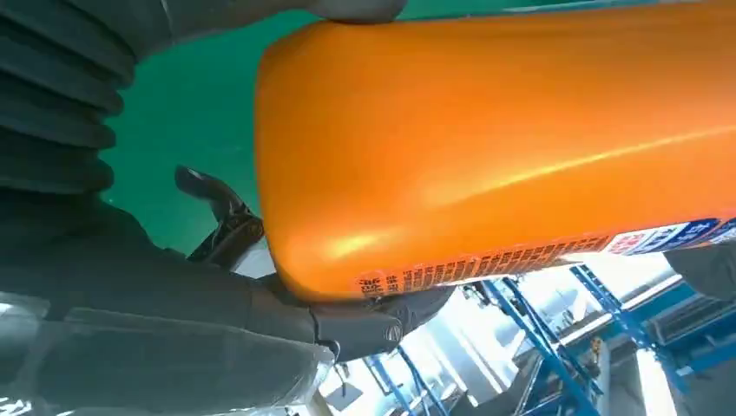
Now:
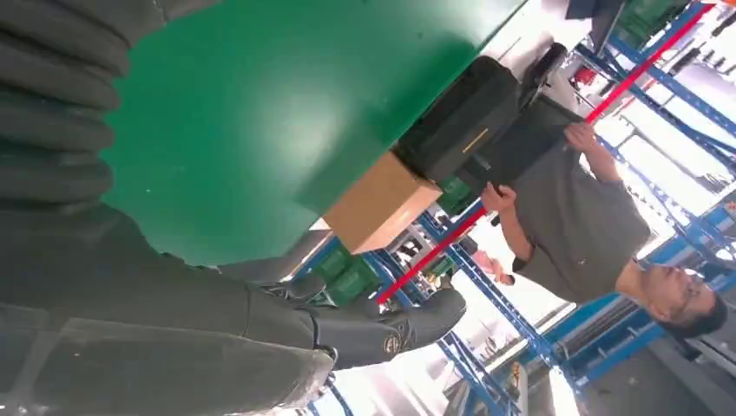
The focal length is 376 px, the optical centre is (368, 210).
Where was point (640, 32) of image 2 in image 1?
out of view
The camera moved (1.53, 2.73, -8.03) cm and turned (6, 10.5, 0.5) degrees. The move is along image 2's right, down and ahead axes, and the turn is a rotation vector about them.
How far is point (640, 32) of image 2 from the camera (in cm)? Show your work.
Match in image 1: out of view, so can't triangulate
Estimated depth ≈ 197.2 cm
